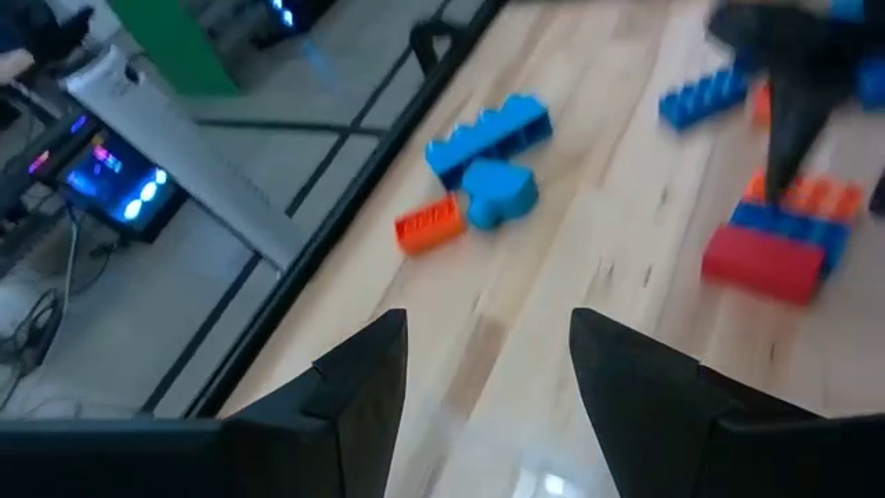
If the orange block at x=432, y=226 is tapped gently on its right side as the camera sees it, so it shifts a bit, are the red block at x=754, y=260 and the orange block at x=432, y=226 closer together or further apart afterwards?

Further apart

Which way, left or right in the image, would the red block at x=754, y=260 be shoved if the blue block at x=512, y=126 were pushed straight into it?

Right

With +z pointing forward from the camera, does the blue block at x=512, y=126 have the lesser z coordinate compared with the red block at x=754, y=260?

No

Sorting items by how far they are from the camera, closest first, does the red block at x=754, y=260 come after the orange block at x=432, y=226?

No

